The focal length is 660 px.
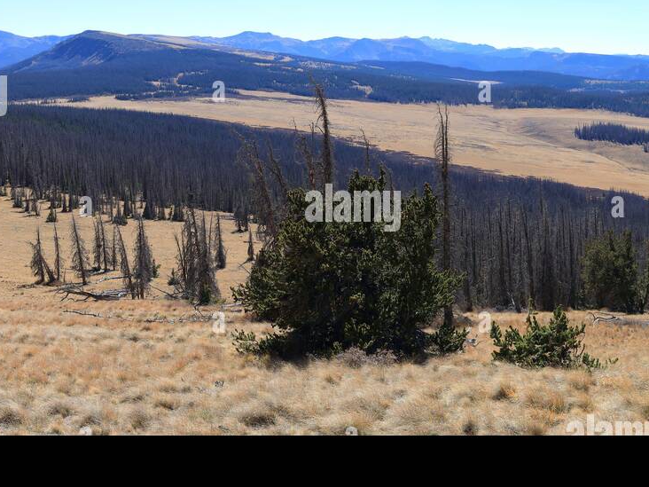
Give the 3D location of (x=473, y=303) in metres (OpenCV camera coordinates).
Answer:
(14.67, 5.94, 64.88)

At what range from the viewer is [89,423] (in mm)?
12484

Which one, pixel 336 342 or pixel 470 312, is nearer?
pixel 336 342

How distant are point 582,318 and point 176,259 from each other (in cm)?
5115

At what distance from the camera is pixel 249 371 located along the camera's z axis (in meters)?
19.5

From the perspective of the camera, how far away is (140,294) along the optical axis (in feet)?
195

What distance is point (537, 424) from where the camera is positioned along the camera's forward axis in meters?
11.3

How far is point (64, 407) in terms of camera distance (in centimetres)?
1338

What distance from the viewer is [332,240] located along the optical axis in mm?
22261

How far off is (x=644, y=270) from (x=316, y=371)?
220 ft

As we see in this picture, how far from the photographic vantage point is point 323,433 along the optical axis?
38.3 ft

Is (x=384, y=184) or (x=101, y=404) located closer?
(x=101, y=404)

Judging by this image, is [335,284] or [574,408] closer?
[574,408]

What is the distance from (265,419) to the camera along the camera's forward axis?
12586mm

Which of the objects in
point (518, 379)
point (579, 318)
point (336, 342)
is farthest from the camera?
point (579, 318)

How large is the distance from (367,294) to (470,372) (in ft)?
16.8

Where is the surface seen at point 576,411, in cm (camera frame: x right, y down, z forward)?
(475, 315, 1229)

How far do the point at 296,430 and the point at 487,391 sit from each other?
14.6 ft

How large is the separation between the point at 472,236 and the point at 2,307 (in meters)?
52.2

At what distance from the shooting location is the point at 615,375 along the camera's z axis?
53.3ft

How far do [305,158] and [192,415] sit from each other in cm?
2312

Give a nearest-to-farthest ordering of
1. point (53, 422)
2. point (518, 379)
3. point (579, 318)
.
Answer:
1. point (53, 422)
2. point (518, 379)
3. point (579, 318)

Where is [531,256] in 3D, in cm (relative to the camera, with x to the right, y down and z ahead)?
(2244, 143, 7102)
